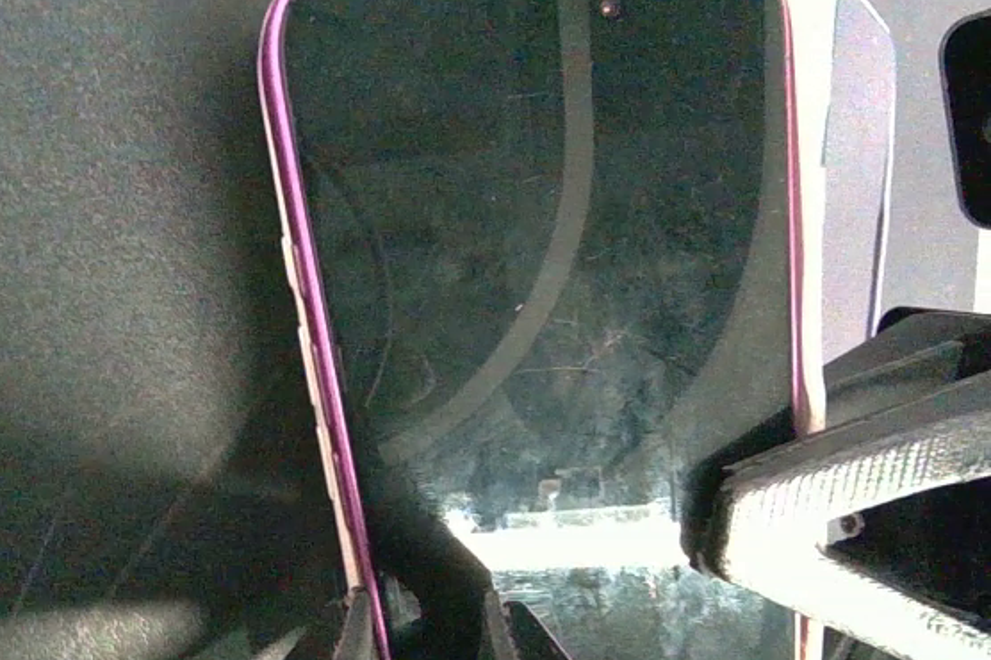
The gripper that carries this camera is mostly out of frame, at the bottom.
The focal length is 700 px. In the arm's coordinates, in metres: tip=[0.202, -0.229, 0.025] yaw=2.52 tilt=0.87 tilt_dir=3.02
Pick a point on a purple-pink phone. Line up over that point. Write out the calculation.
Purple-pink phone: pixel (537, 163)
Going straight down, the gripper lands at: (427, 638)
Offset right in the picture ≈ 0.011 m
Offset up in the picture ≈ 0.064 m
Picture right, in the arm's axes = (cos(yaw), sin(yaw)) = (cos(2.52), sin(2.52)) = (-0.813, 0.582)
Picture up, in the arm's axes = (-sin(yaw), cos(yaw)) = (-0.582, -0.813)
Move = offset right × picture right + offset up × picture up = 0.011 × (-0.813, 0.582) + 0.064 × (-0.582, -0.813) = (-0.046, -0.046) m
Target = tip + move = (0.202, -0.229) + (-0.046, -0.046) = (0.156, -0.275) m
Length of the move = √((-0.046)² + (-0.046)²) = 0.065 m
Lined up to begin with (within 0.02 m)? 0.065 ≥ 0.02, so no
